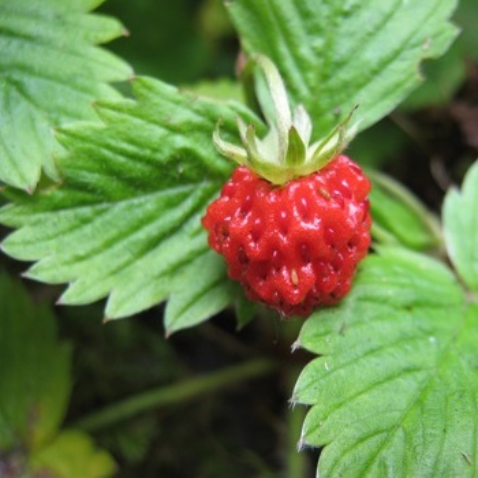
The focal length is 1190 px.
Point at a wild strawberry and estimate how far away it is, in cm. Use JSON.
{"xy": [290, 212], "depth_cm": 8.2}
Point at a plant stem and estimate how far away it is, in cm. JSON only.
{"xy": [174, 394], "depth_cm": 11.3}
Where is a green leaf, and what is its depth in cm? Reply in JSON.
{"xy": [133, 206], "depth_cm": 9.0}
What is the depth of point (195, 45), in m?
0.127
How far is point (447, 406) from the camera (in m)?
0.085
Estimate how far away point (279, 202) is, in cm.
8.2
